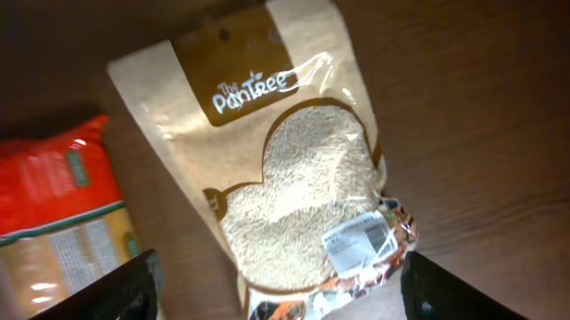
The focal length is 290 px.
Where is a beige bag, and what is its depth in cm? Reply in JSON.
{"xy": [244, 94], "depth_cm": 20.3}
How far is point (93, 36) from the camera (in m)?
0.207
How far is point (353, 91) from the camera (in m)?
0.212
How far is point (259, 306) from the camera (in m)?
0.208
